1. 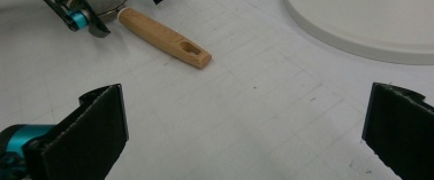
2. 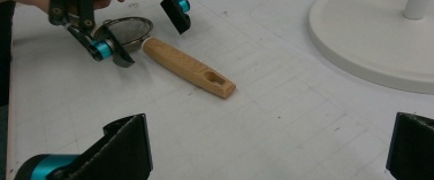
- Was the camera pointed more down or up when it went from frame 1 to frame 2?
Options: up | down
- up
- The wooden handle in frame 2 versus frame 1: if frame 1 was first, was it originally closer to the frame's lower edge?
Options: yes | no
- no
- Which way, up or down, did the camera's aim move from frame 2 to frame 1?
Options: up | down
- down
